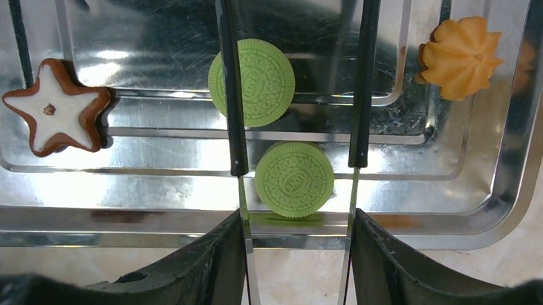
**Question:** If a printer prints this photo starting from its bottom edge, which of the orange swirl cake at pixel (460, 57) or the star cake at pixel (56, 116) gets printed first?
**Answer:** the star cake

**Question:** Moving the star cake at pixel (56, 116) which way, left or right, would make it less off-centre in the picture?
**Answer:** right

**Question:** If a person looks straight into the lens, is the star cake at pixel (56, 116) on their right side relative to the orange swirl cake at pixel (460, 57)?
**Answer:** yes

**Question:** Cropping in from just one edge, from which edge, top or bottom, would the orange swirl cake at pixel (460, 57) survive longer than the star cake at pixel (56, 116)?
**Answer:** bottom

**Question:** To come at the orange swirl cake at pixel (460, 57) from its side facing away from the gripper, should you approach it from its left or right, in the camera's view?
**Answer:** right

